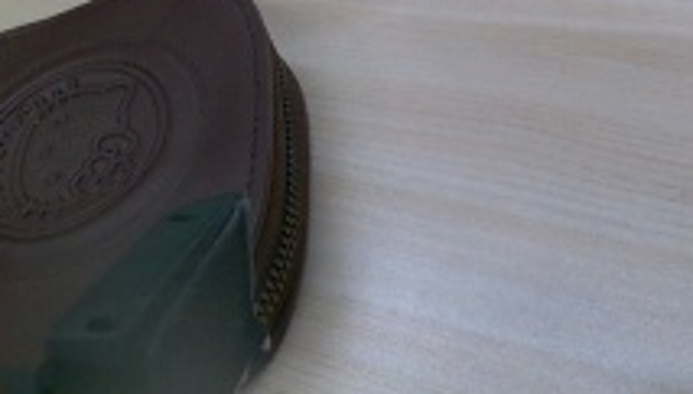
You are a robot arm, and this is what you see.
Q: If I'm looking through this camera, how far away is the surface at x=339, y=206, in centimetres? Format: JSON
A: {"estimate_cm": 16.9}
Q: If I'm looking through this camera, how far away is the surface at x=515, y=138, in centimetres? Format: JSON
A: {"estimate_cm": 16.3}
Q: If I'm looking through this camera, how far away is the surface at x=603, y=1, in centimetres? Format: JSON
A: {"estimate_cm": 17.4}
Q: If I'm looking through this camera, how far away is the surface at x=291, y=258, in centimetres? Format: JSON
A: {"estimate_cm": 15.2}
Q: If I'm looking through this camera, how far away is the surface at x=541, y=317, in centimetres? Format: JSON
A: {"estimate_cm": 14.1}
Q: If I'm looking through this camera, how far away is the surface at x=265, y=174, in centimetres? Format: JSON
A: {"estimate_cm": 14.6}
